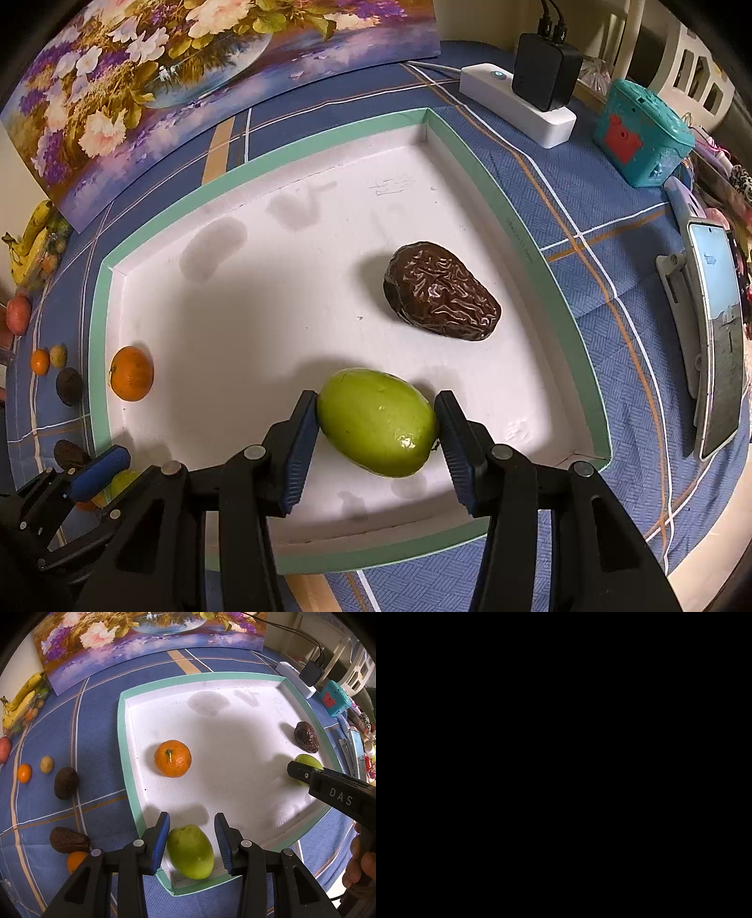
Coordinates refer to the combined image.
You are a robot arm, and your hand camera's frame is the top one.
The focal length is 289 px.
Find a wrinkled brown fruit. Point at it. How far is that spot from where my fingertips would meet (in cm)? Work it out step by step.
Where the fingertips would meet: pixel (376, 402), depth: about 12.9 cm
Wrinkled brown fruit: pixel (441, 296), depth: about 11.6 cm
Forward = object depth - fingertip depth = 11.6 - 12.9 = -1.3 cm
Right of the fingertips: about 2.6 cm
Down from the fingertips: about -4.7 cm
Distance = sqrt(forward^2 + right^2 + down^2) = sqrt((-1.3)^2 + 2.6^2 + (-4.7)^2) = 5.5 cm
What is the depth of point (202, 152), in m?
0.226
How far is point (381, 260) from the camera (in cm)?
15.5
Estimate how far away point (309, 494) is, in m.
0.123
